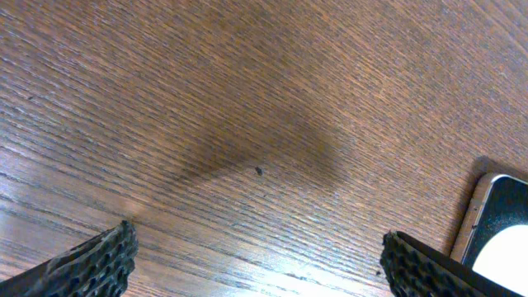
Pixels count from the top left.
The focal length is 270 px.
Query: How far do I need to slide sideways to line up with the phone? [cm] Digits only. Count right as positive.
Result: 11.5
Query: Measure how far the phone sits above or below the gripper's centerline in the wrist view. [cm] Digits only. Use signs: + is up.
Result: -3.1
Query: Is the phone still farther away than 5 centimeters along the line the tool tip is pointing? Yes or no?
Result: No
